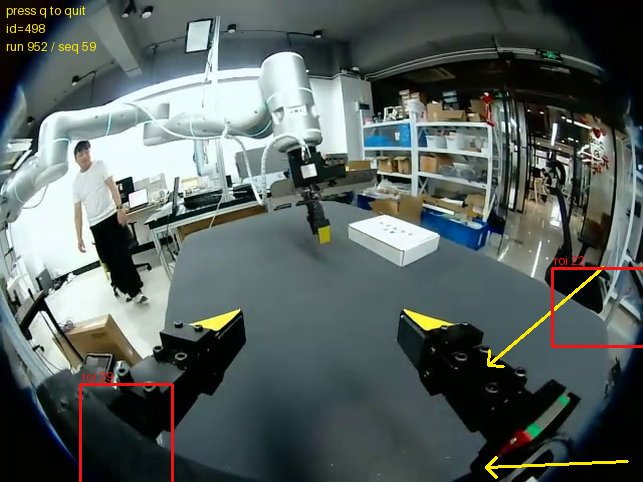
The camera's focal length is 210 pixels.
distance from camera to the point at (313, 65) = 286.5 cm
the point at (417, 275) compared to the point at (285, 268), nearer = the point at (417, 275)
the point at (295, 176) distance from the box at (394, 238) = 25.9 cm
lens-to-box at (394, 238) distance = 47.0 cm
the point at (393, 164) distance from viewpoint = 312.0 cm
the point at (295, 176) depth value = 39.1 cm
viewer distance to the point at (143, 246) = 243.8 cm
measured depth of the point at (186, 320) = 29.0 cm
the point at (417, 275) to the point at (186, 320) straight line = 43.4 cm
